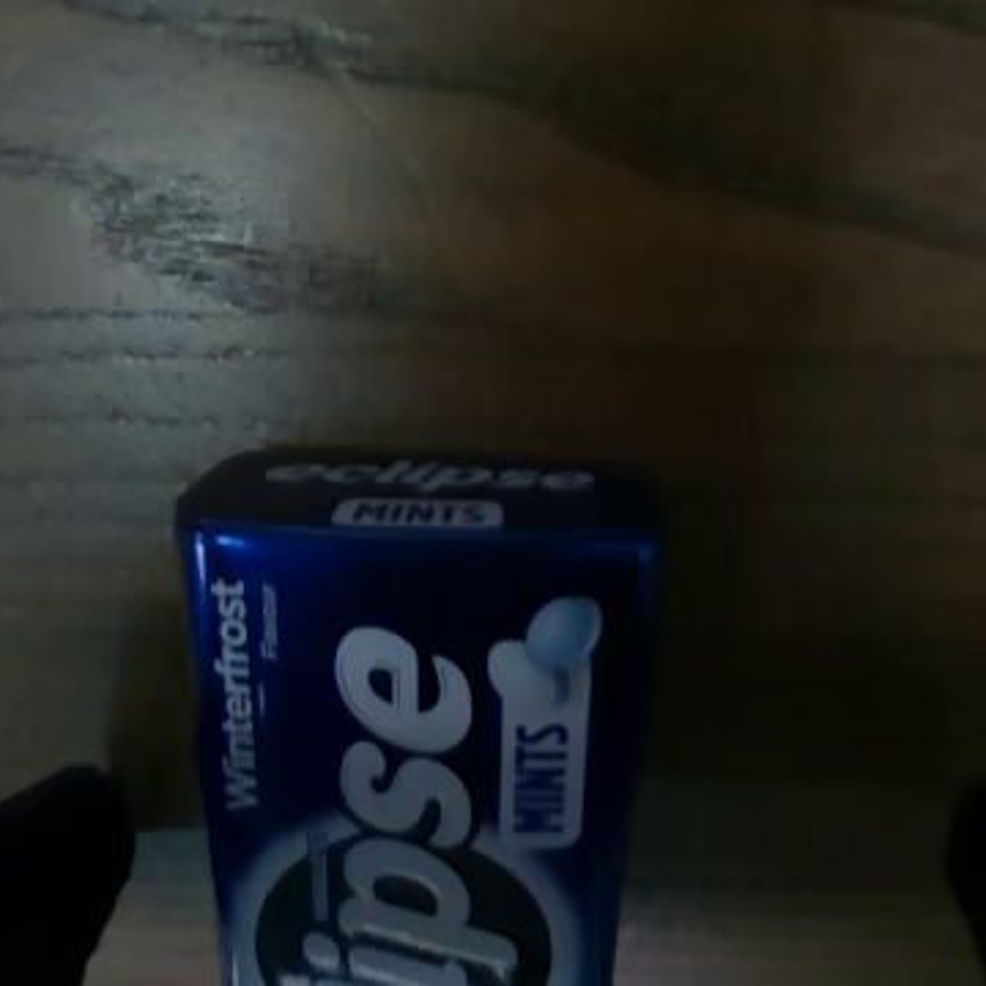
**Which way, and how far, should the hand shift sideways to be centered on the blue mint box at column 420, row 727, in centimetres?**
1 centimetre left

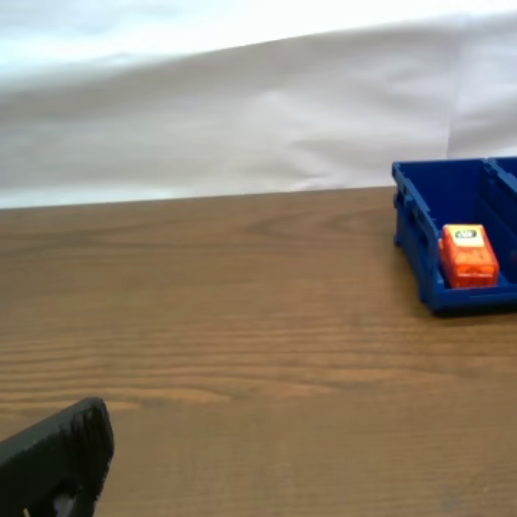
**Which way, and how far, should the hand shift sideways to be centered on the orange candy at column 466, row 254, in centimetres?**
10 centimetres right

